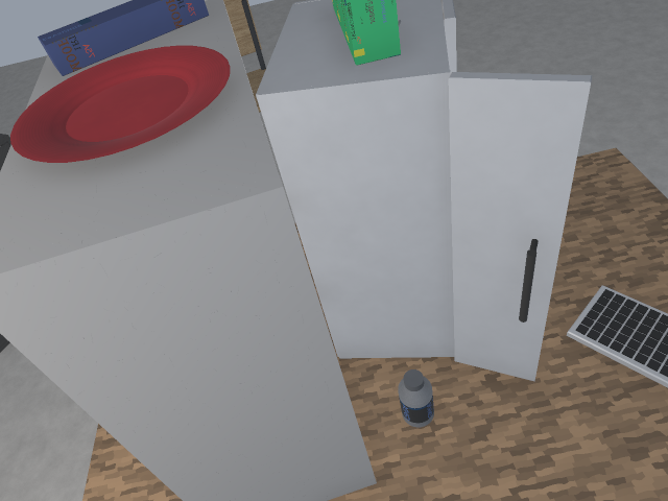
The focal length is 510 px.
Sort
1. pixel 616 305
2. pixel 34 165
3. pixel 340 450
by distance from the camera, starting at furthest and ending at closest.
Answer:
pixel 616 305, pixel 340 450, pixel 34 165

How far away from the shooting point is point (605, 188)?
111.6 cm

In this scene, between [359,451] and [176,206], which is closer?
[176,206]

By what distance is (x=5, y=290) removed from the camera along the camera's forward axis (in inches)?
14.42

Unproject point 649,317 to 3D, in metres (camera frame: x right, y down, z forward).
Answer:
(0.534, 0.114, 0.857)

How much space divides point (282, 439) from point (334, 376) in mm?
126

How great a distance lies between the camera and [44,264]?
1.181ft

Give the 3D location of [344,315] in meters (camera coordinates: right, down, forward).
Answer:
(0.018, 0.108, 0.836)

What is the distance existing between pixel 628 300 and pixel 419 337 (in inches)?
14.90

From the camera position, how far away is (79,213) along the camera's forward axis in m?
0.392

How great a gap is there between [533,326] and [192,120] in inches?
21.53

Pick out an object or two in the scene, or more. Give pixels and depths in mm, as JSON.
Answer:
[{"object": "box", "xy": [117, 30], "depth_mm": 608}, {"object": "bottle", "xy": [415, 399], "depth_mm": 759}, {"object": "plate", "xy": [120, 103], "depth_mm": 509}]

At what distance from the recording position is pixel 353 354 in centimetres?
91.7

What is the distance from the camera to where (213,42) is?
0.592 metres

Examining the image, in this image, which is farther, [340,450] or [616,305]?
[616,305]

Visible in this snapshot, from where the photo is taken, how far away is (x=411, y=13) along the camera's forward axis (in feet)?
2.122

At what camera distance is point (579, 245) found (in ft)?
3.331

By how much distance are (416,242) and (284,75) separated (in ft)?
0.922
